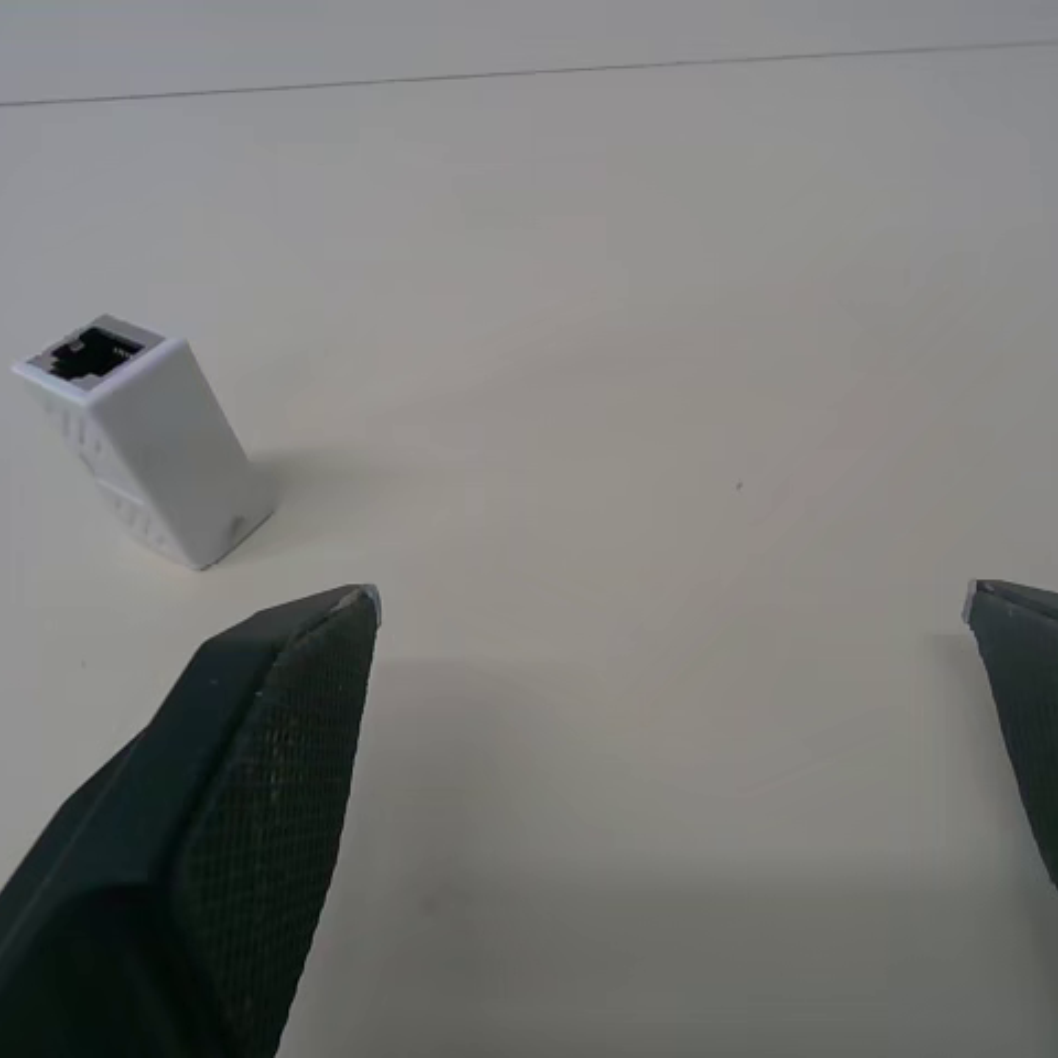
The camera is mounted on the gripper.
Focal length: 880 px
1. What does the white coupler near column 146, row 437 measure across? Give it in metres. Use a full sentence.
The white coupler near column 146, row 437 has a width of 0.022 m.
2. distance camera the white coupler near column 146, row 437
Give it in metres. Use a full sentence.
The estimated depth of the white coupler near column 146, row 437 from the camera is 0.124 m.
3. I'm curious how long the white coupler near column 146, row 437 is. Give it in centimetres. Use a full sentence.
The physical length of the white coupler near column 146, row 437 comes to roughly 3.9 cm.
